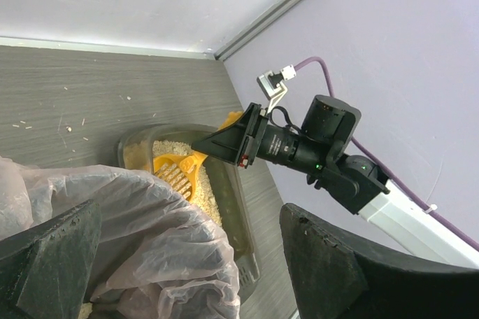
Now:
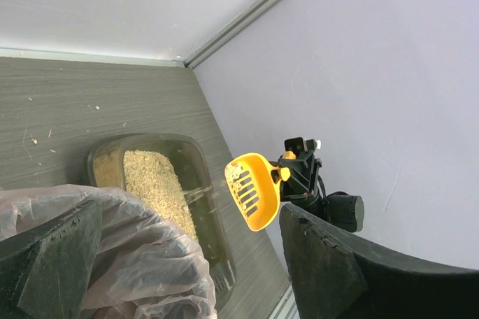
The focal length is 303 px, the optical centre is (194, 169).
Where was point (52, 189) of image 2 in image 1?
[85, 169]
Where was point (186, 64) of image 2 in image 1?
[216, 57]
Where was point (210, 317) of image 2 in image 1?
[233, 303]
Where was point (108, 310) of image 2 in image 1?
[133, 292]
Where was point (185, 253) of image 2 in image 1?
[210, 238]
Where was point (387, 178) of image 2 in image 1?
[427, 176]
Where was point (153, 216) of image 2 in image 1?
[180, 200]
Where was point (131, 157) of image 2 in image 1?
[160, 147]
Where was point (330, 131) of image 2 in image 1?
[367, 126]
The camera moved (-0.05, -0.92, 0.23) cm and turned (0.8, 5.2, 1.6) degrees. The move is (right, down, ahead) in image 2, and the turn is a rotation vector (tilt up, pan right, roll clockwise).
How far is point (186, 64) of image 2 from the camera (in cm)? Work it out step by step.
In image 1: (216, 57)
Lens distortion: small
With the camera's turn undone = (216, 57) rotated by (-0.8, -5.2, -1.6) degrees = (185, 62)
Disparity in y = 62 - 64 = -2 px, too small to triangulate
Estimated depth ≈ 92.5 cm
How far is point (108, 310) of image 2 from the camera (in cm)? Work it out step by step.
In image 1: (133, 292)
Lens distortion: small
With the camera's turn undone = (133, 292) rotated by (-0.8, -5.2, -1.6) degrees = (107, 302)
Disparity in y = 302 - 310 = -8 px, too small to triangulate
Estimated depth ≈ 33.6 cm
